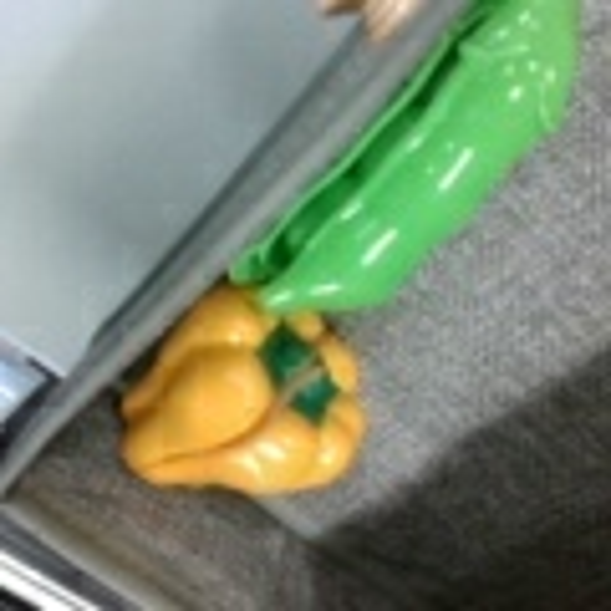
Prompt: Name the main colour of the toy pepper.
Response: yellow-orange

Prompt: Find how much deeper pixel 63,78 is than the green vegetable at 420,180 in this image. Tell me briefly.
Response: Close to 11.6 cm.

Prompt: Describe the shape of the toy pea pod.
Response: long and curved, with tapered ends

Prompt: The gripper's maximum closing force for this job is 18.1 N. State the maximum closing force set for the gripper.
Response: 18.1 N

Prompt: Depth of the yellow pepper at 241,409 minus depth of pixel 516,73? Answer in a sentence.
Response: My estimate is 2.4 cm.

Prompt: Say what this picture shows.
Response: A shiny green toy pea pod and a yellow-orange toy pepper lie on grey fabric beside a raised grey edge.

